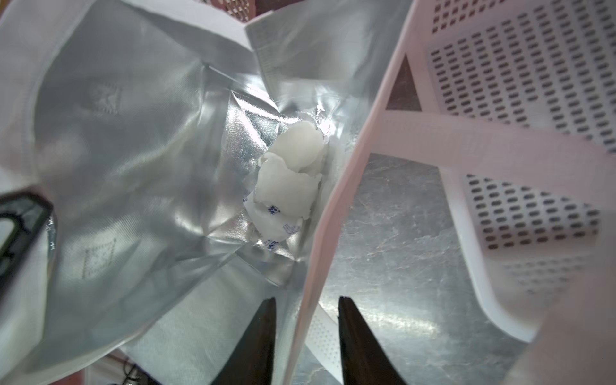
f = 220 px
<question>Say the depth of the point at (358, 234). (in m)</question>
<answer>0.326 m</answer>
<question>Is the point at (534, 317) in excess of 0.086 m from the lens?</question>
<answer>yes</answer>
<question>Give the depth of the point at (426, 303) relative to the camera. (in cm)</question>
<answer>29.4 cm</answer>
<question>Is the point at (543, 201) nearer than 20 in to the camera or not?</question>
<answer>yes</answer>
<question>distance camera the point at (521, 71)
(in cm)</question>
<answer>26.4 cm</answer>
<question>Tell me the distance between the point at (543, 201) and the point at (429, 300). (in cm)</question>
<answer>17.4 cm</answer>
